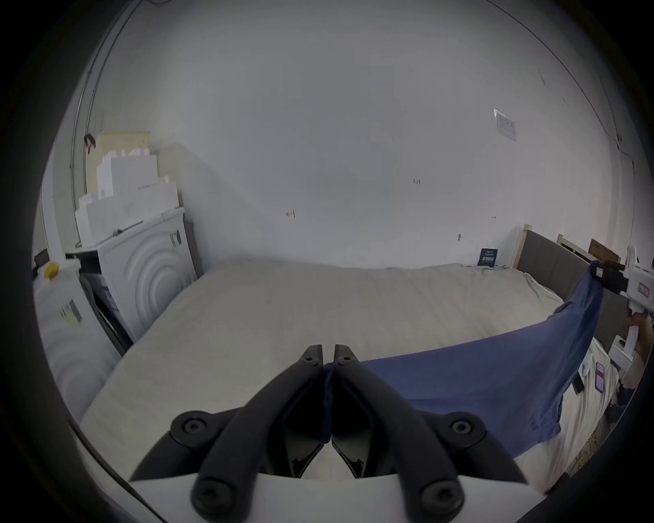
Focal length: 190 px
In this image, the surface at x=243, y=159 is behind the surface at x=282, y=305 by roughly 6.1 inches.
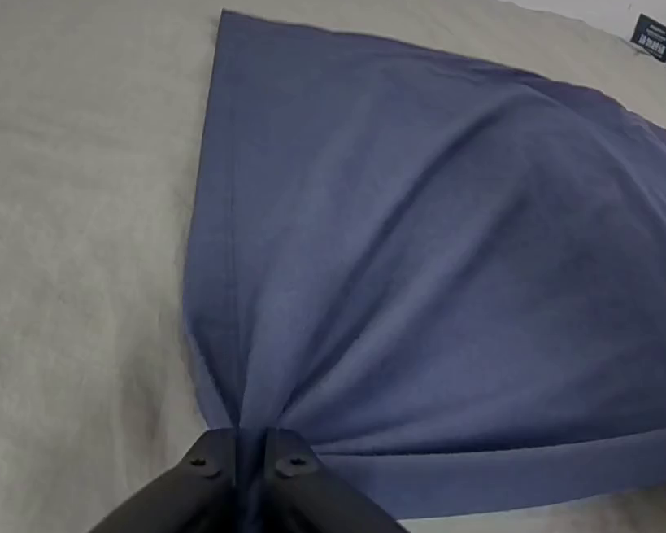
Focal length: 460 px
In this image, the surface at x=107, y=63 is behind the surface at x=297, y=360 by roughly 5.8 inches.
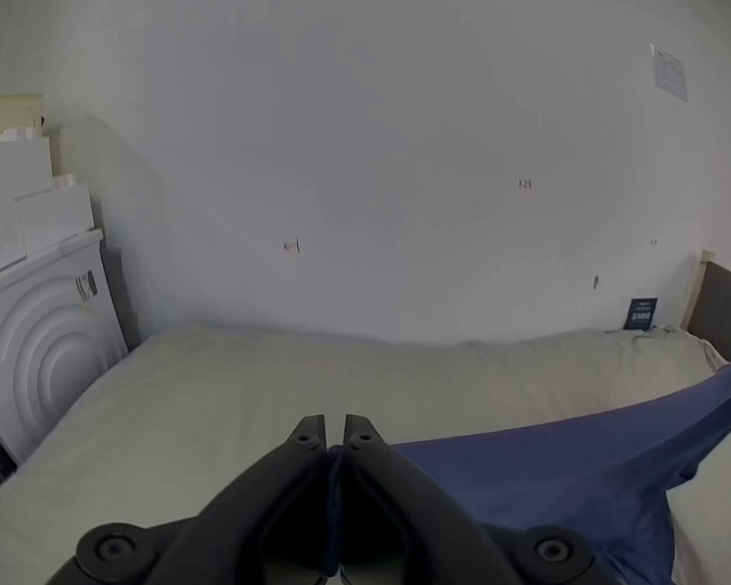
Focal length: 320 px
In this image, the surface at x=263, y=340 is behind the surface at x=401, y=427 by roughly 10.5 inches.
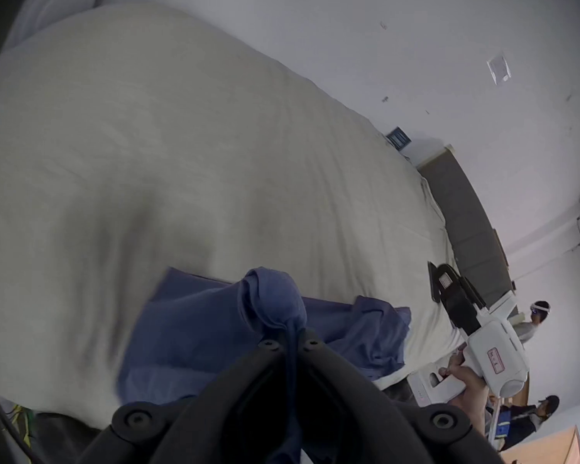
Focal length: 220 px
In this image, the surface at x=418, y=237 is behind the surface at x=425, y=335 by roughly 9.6 inches.
